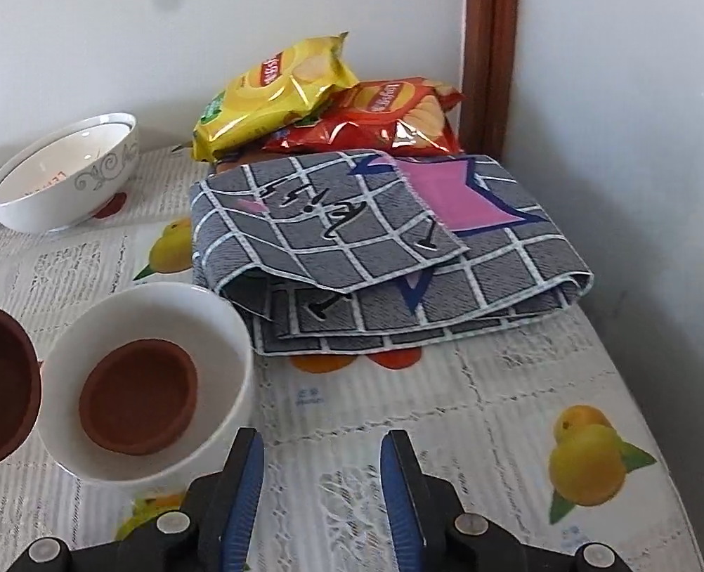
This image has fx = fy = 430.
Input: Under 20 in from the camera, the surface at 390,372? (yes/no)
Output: yes
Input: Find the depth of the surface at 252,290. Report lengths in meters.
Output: around 0.274 m
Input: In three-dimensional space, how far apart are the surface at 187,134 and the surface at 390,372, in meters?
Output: around 0.443 m
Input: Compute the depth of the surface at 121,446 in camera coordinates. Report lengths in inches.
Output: around 7.2 in
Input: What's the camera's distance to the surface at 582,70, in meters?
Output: around 0.380 m
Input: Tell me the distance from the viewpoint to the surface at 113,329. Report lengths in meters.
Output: around 0.225 m
